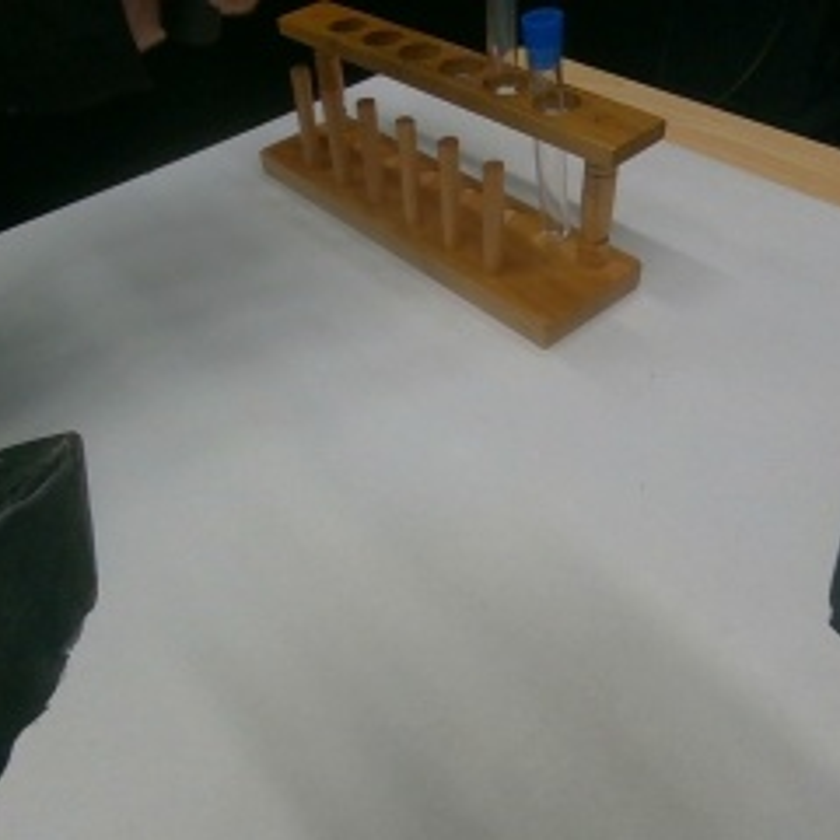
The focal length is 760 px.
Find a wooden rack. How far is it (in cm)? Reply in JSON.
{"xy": [330, 148], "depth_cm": 43.6}
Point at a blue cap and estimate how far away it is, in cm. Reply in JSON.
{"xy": [547, 36], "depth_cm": 30.7}
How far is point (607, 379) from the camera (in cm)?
33.2
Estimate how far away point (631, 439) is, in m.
0.308
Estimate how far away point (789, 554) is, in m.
0.265
